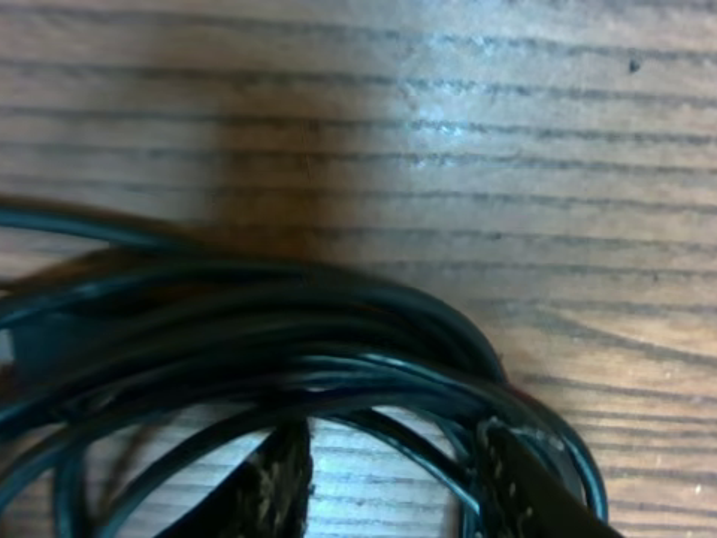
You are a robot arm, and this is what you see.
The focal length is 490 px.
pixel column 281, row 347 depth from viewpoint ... 0.09 m.
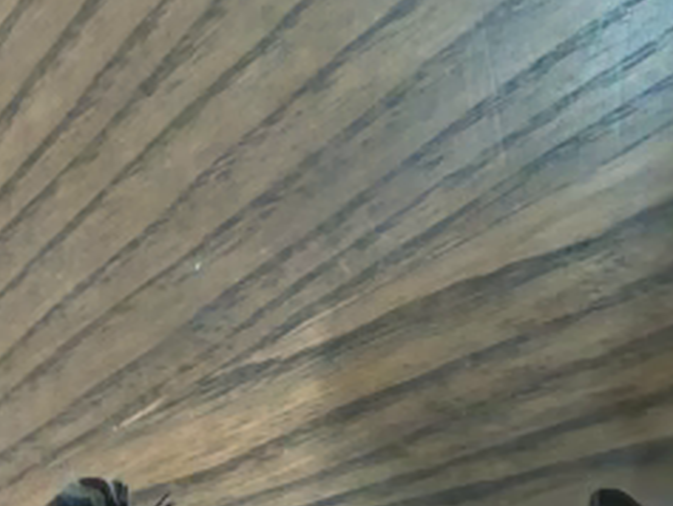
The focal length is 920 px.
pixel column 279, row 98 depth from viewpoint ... 0.13 m.
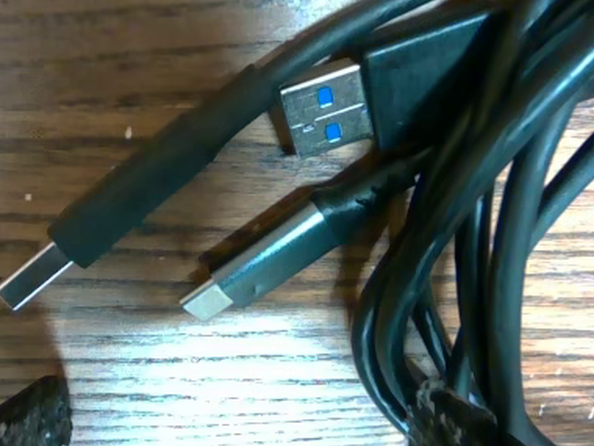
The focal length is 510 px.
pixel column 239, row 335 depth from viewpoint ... 0.09 m.
